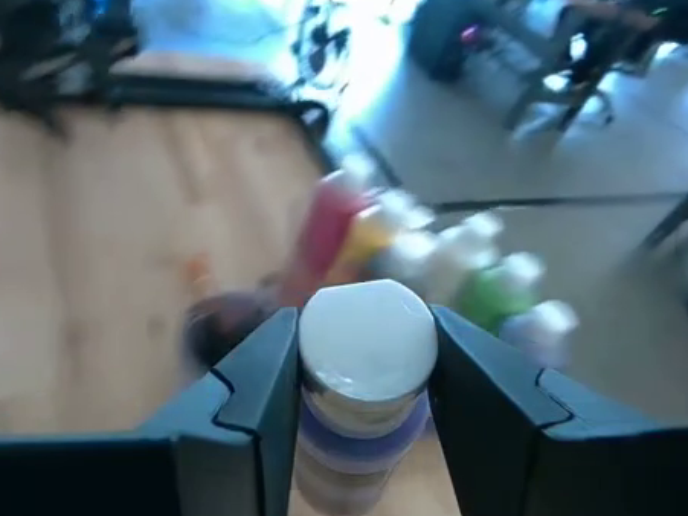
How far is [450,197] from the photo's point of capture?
2.454 metres

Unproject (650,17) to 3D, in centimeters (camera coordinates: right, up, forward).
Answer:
(184.3, 144.6, 299.8)

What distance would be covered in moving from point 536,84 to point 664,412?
2116 mm

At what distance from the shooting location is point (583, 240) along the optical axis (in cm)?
258.6

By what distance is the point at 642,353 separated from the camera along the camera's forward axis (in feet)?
6.830

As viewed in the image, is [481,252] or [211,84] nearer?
[481,252]

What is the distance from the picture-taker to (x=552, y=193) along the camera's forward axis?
2846 mm

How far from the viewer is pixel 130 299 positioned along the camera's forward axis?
1.482 ft

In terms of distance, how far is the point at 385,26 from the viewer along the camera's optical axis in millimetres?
3820

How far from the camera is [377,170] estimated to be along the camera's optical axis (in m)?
2.416

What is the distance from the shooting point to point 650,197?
325.1 centimetres

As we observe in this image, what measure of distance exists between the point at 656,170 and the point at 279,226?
3858 millimetres

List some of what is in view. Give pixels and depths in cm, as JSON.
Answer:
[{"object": "purple bottle", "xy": [365, 377], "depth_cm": 9.2}]

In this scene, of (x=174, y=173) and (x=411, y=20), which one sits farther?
(x=411, y=20)

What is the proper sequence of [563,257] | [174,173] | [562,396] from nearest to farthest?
1. [562,396]
2. [174,173]
3. [563,257]

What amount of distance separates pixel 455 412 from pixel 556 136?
3.775 meters

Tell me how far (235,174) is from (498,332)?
15.43 inches

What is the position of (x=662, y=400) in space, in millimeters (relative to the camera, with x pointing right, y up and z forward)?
(1208, -540, 1920)
